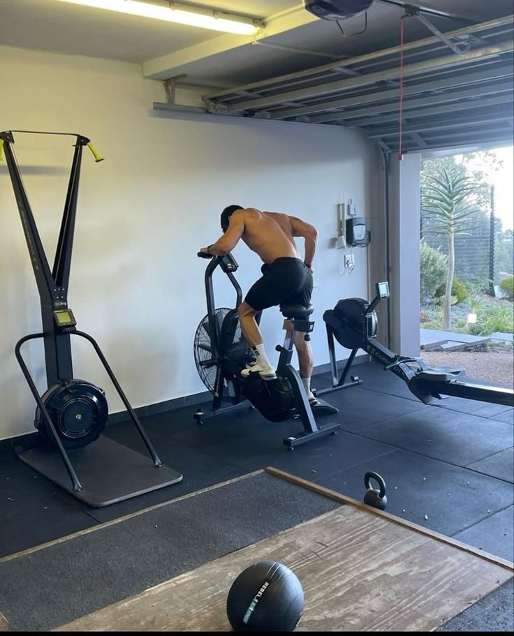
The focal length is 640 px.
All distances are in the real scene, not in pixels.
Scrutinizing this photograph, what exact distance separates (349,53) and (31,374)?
11.1 ft

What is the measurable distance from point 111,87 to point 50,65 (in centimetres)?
51

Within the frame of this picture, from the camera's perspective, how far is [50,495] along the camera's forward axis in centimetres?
399

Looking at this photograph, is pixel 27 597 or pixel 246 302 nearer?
pixel 27 597

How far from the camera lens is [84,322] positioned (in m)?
5.11

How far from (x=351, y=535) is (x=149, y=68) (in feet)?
13.6

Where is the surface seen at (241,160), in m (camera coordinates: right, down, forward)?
(-0.15, -1.49, 6.04)

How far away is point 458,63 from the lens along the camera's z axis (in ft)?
13.8

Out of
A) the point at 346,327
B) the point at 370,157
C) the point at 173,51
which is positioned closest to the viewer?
the point at 173,51

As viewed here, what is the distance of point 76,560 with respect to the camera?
307 cm

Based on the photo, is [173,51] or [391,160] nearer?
[173,51]

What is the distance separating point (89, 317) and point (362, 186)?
3595mm

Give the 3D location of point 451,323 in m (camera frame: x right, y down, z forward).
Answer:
(2.53, 0.07, 8.27)

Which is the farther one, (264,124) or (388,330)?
(388,330)

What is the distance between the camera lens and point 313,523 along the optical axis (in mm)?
2521

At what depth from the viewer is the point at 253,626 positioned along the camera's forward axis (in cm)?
171

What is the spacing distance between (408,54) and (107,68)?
2354 millimetres

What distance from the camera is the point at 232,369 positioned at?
17.0ft

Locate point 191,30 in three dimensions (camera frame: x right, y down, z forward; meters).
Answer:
(-0.44, -1.91, 4.23)

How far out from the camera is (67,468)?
3928mm

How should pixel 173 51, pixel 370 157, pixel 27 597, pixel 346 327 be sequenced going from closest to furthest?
pixel 27 597 < pixel 173 51 < pixel 346 327 < pixel 370 157

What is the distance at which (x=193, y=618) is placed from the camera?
6.18 ft

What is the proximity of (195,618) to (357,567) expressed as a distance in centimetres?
60
